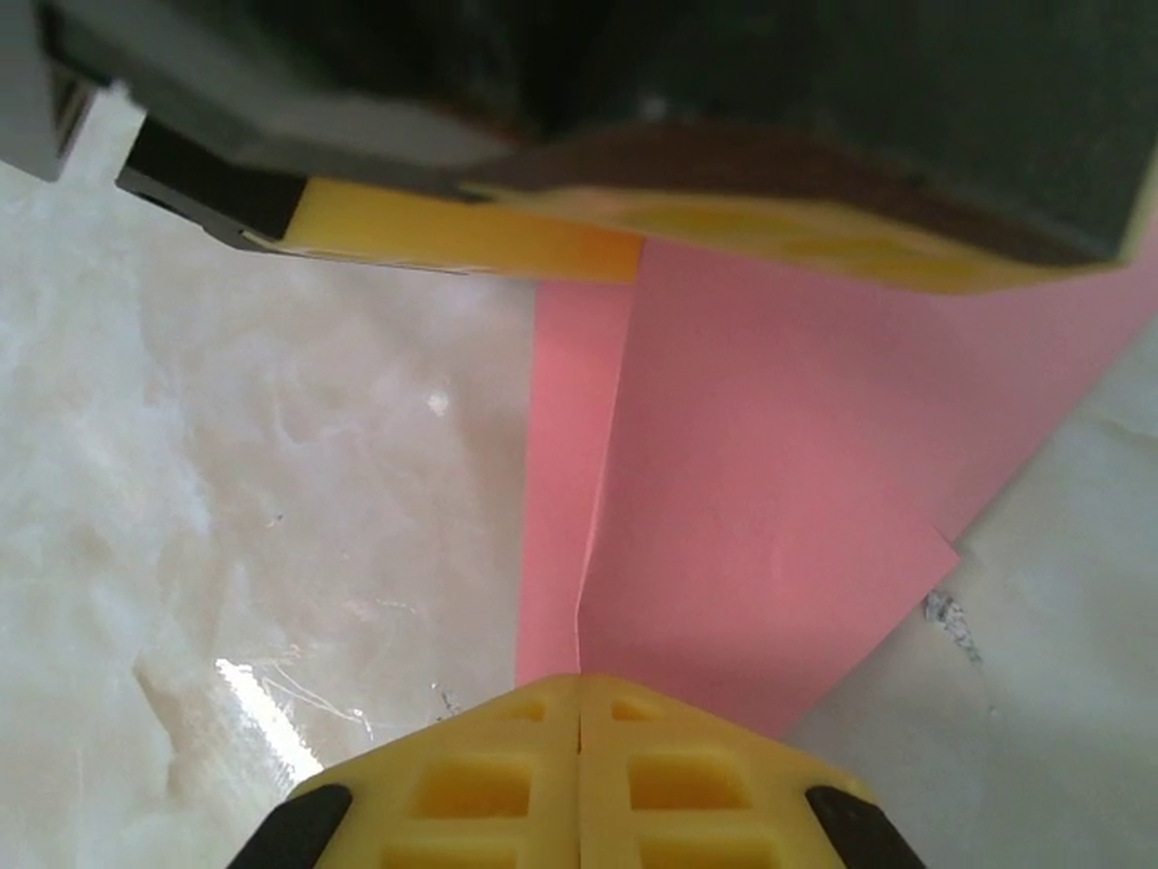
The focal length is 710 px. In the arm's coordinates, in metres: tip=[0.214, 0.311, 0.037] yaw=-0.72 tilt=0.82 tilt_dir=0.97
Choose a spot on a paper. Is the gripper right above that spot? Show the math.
Paper: pixel (778, 507)
Where the gripper would land: (604, 711)
Gap right in the picture ≈ 0.032 m
Gap up in the picture ≈ 0.033 m
Picture right, in the arm's axes = (cos(yaw), sin(yaw)) = (cos(-0.72), sin(-0.72)) = (0.752, -0.659)
Picture up, in the arm's axes = (-sin(yaw), cos(yaw)) = (0.659, 0.752)
Move = gap right * picture right + gap up * picture up = 0.032 * (0.752, -0.659) + 0.033 * (0.659, 0.752) = (0.046, 0.004) m
Goal = tip + move = (0.214, 0.311) + (0.046, 0.004) = (0.260, 0.315) m
Length of the move = sqrt(0.046^2 + 0.004^2) = 0.046 m
Lined up (within 0.02 m)? 0.046 >= 0.02, so no
